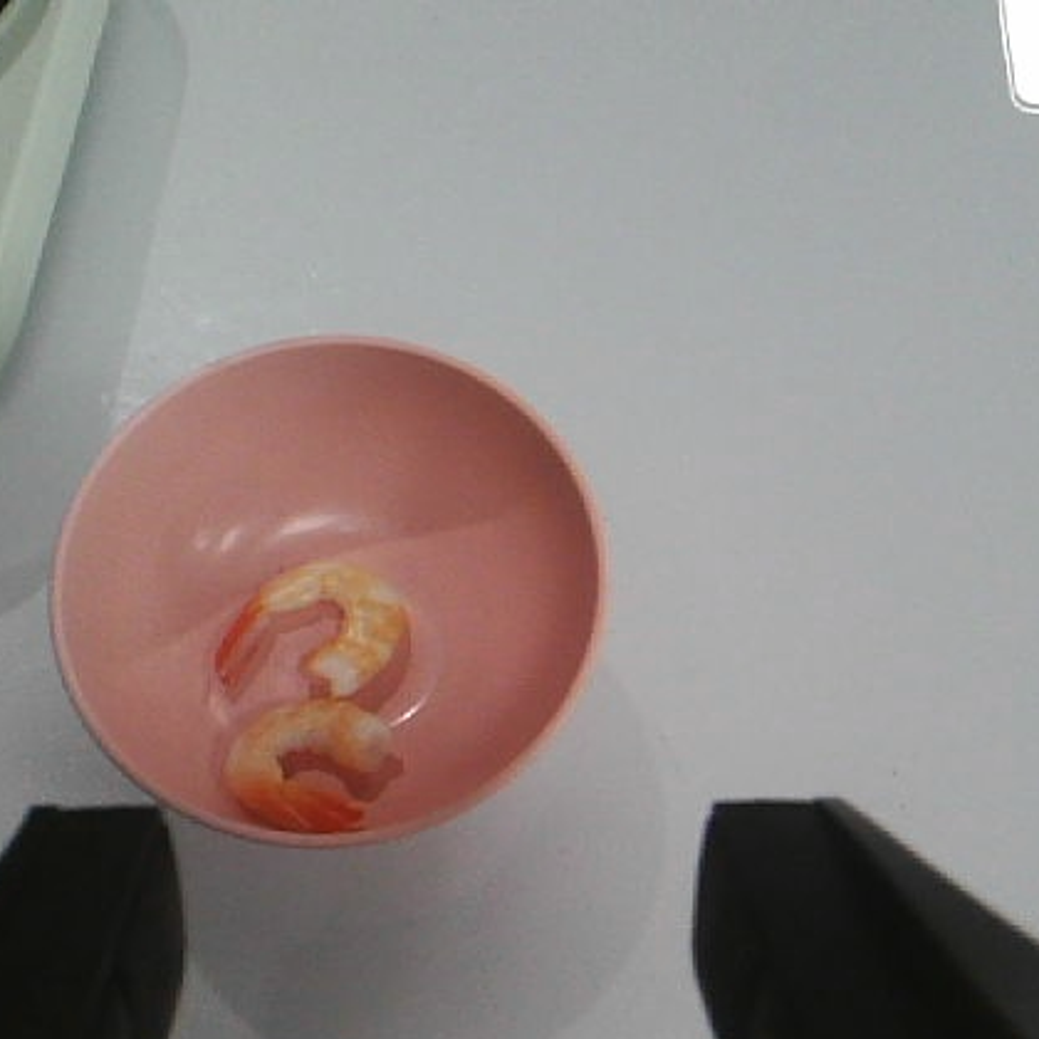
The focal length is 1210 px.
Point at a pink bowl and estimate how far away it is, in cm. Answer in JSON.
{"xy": [377, 456], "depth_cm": 34.5}
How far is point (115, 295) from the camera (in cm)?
40.6
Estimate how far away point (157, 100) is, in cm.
44.3
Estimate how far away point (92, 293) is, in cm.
40.6
